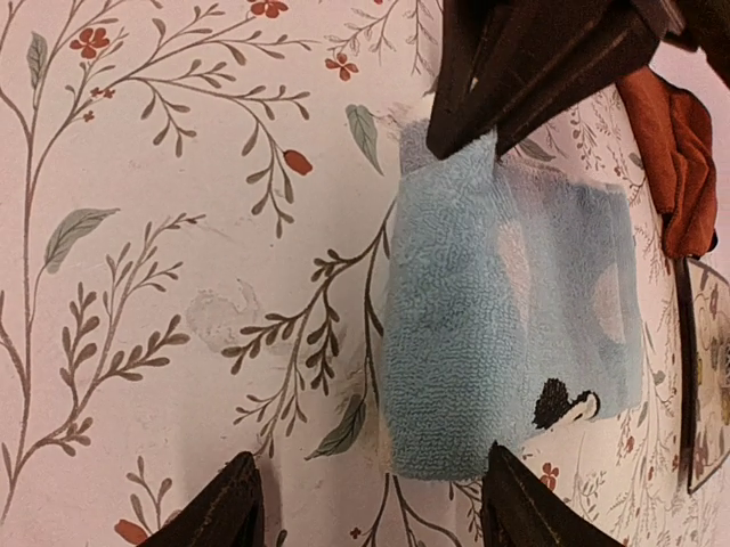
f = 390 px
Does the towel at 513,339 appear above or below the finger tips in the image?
In the image, the towel at 513,339 is above the finger tips.
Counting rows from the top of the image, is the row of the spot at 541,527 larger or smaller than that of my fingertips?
The row number is larger for the spot at 541,527.
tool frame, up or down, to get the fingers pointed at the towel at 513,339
Go up.
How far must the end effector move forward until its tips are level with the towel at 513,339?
Something like 2.3 cm.
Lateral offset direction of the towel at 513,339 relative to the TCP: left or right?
Easy: right.
